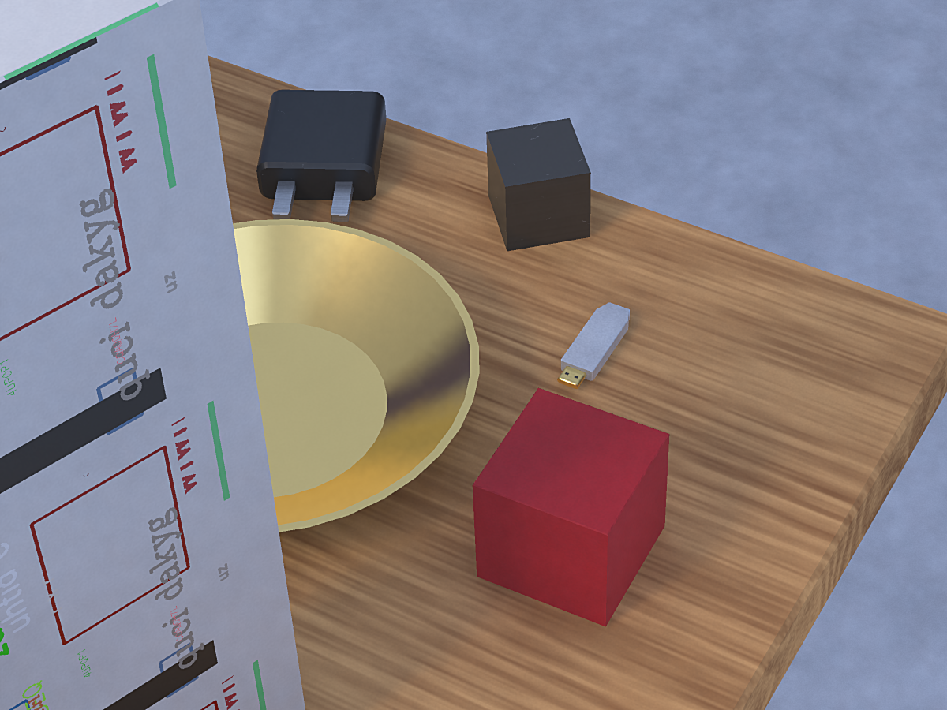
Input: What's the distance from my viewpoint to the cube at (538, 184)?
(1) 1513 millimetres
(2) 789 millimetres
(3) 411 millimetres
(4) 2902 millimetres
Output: (2)
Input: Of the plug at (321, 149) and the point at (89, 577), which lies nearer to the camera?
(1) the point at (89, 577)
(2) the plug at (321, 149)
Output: (1)
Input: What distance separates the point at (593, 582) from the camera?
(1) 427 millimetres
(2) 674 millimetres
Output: (2)
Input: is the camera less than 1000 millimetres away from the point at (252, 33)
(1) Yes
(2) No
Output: (2)
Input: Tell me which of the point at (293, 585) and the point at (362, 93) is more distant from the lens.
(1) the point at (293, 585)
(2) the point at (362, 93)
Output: (2)
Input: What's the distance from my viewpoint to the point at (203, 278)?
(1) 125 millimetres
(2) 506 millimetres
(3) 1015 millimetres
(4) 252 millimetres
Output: (2)
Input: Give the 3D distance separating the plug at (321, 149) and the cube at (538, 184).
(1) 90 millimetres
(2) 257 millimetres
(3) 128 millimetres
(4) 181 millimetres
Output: (1)
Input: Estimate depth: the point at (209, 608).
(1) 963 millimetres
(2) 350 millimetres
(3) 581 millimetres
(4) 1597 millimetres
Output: (3)
